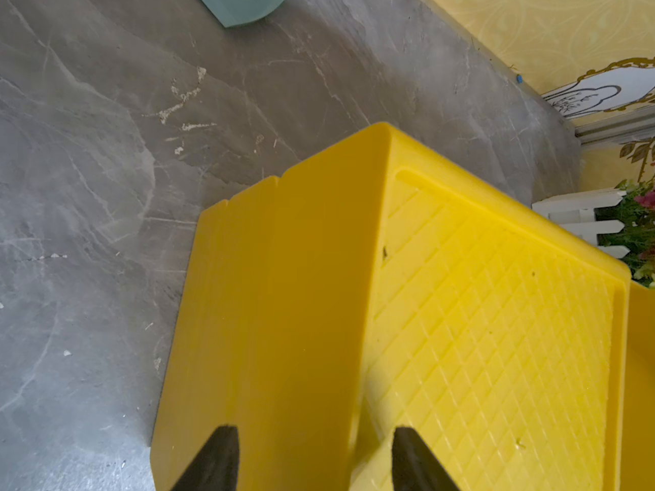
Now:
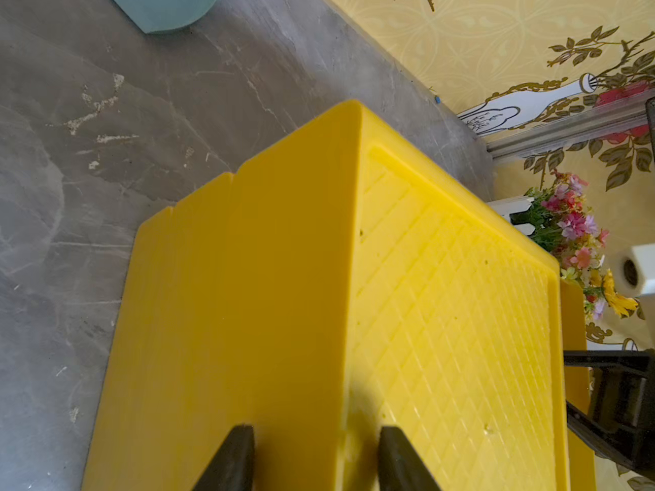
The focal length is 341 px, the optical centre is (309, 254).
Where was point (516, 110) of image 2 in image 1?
[615, 89]
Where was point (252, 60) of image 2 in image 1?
[322, 46]
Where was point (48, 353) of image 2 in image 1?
[139, 310]
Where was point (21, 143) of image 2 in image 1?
[123, 131]
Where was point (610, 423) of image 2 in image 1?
moved
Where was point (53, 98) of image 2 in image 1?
[148, 91]
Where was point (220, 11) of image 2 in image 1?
out of view
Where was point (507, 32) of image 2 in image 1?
[610, 1]
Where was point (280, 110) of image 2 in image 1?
[347, 96]
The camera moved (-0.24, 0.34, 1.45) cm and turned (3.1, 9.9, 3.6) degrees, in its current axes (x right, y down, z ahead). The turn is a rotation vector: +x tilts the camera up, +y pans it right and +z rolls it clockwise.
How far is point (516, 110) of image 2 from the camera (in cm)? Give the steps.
Match in image 1: (615, 89)
Lens distortion: small, but non-square pixels can throw off triangulation
Depth by eye: about 64.0 cm
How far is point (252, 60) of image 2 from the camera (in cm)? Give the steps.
Match in image 1: (322, 46)
Lens distortion: small, but non-square pixels can throw off triangulation
Depth by eye: about 34.3 cm
